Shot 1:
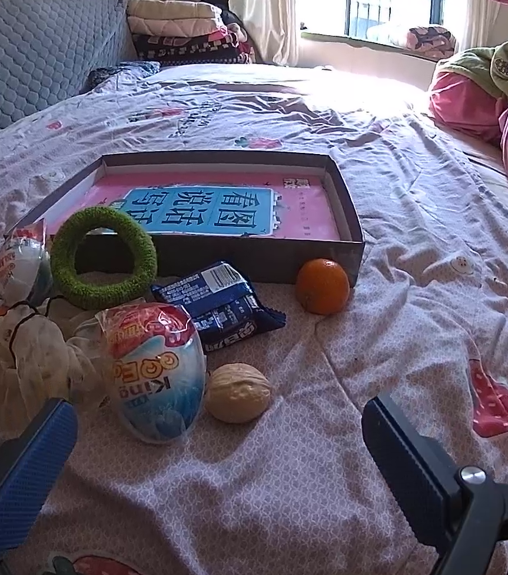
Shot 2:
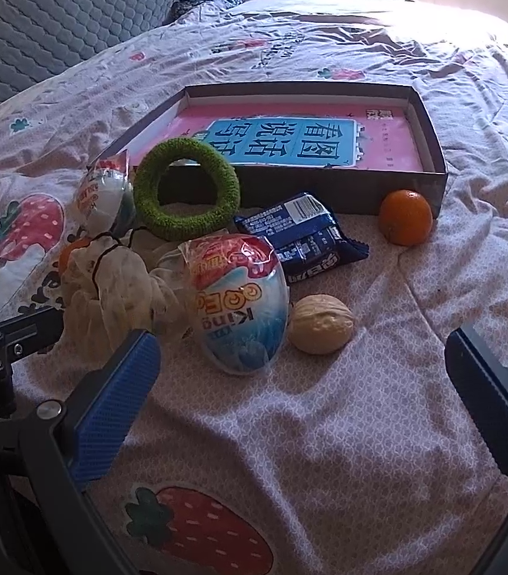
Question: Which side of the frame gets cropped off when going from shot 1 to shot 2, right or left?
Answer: right

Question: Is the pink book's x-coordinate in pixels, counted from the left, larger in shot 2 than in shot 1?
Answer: yes

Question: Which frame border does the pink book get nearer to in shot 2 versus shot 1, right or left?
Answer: right

